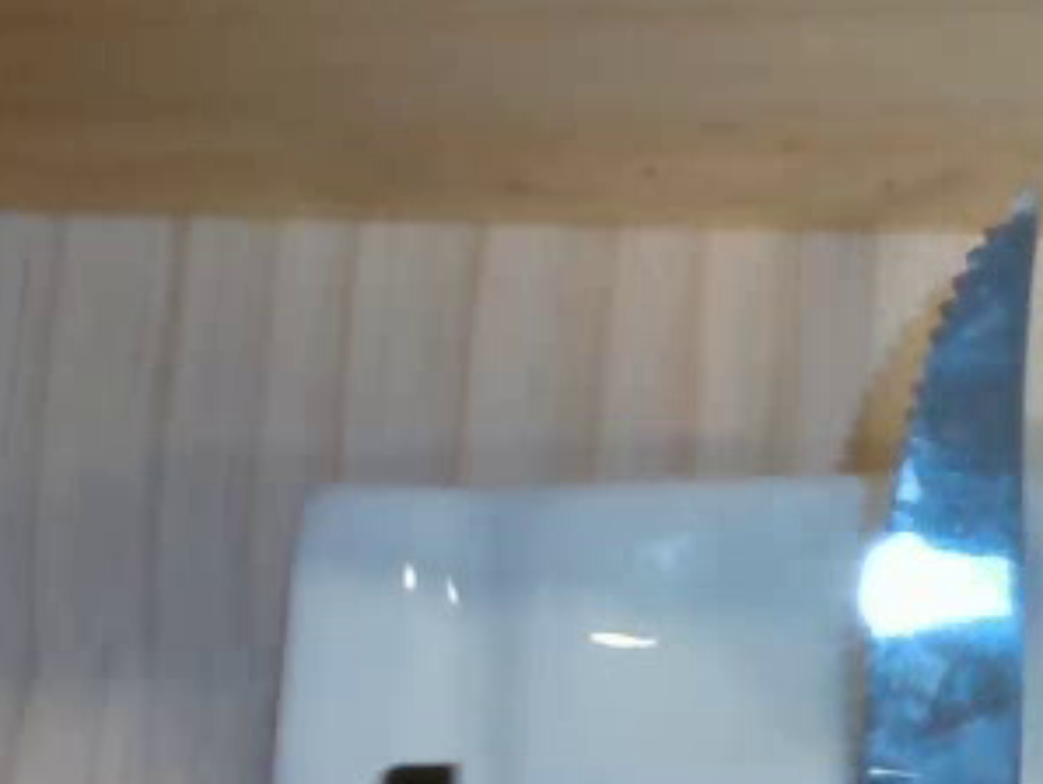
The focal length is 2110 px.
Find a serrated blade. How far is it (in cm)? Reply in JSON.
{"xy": [936, 596], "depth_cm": 24.3}
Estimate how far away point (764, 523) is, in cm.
25.0
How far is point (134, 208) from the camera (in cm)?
28.0
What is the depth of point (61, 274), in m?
0.283
